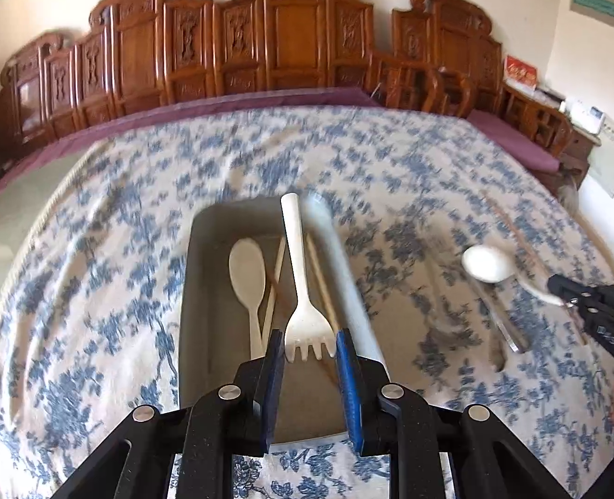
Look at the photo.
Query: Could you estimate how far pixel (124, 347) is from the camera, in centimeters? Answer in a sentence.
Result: The camera sees pixel (124, 347) at a depth of 20.6 cm.
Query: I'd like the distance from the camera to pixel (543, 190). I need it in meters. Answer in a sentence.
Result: The distance between the lens and pixel (543, 190) is 0.449 m.
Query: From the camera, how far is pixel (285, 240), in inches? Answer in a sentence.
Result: Pixel (285, 240) appears at a camera distance of 11.6 in.
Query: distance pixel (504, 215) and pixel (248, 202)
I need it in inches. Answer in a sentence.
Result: The vector from pixel (504, 215) to pixel (248, 202) has a length of 14.7 in.
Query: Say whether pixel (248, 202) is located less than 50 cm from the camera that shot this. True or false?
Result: True
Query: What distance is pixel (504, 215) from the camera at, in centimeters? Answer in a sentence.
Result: Relative to the camera, pixel (504, 215) sits at a depth of 36.3 cm.
